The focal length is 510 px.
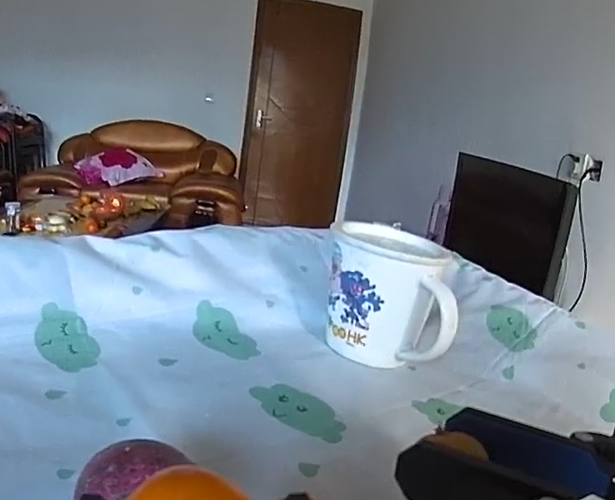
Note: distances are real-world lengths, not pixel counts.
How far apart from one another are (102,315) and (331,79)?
421.9 centimetres

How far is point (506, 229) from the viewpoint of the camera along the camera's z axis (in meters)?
1.67

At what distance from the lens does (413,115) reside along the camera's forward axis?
10.357ft

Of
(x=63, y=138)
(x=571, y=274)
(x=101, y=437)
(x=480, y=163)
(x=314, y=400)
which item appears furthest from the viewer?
(x=63, y=138)

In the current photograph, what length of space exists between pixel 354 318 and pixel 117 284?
0.18 m

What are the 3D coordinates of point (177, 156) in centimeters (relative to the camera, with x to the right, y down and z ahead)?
(-92.5, -72.1, 368.6)

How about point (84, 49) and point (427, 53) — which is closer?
point (427, 53)

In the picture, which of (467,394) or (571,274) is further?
(571,274)

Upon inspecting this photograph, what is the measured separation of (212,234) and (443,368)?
234mm

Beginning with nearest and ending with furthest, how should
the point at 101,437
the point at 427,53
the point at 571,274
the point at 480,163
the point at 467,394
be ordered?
the point at 101,437 → the point at 467,394 → the point at 571,274 → the point at 480,163 → the point at 427,53

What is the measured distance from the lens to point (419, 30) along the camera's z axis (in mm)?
3119

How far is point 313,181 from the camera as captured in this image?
14.590 feet

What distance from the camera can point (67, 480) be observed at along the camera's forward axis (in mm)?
198

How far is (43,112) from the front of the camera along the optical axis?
3.85 metres

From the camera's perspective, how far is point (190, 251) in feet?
1.40

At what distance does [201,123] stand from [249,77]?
570 millimetres

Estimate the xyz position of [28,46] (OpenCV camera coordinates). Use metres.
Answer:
(-2.218, -1.916, 3.706)

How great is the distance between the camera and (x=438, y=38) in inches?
110.66

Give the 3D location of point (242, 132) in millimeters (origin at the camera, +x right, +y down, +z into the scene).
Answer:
(-505, -1002, 4240)

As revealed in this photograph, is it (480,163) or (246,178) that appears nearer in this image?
(480,163)

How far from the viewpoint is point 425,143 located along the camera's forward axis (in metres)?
2.95

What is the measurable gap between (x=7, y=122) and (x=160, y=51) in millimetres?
1361

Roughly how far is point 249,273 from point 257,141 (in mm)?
3974
